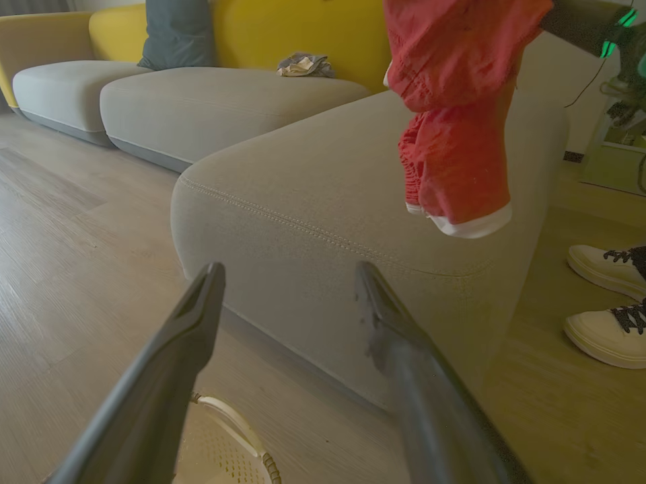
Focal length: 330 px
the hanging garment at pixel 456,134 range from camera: 21 centimetres
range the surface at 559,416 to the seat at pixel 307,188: 59 centimetres
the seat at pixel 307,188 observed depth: 47 centimetres
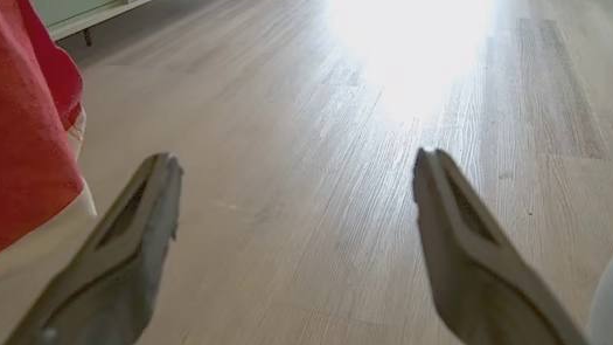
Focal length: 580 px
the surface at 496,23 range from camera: 215 centimetres
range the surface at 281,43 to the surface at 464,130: 85 centimetres
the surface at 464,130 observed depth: 139 centimetres
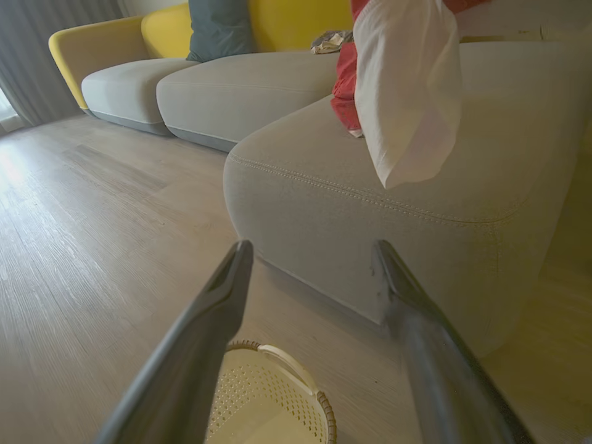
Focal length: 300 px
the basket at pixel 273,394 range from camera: 51 centimetres
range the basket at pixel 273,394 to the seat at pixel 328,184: 36 centimetres
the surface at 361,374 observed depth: 55 centimetres
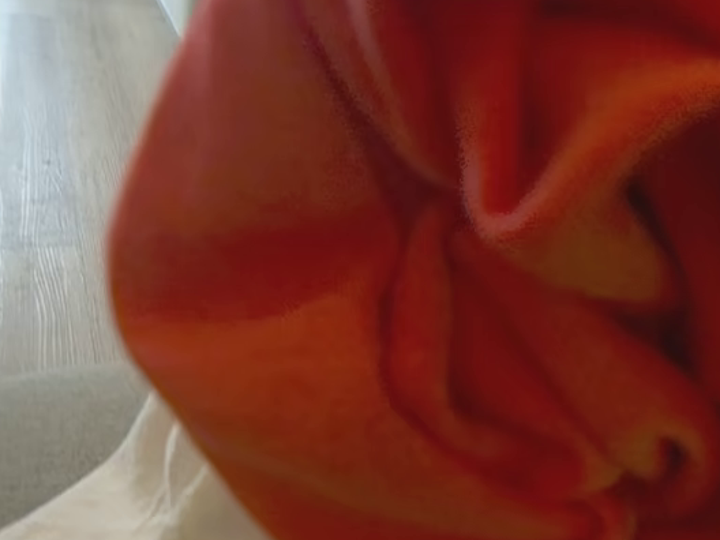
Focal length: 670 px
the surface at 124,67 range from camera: 175 centimetres
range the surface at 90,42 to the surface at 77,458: 176 centimetres
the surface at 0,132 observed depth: 138 centimetres
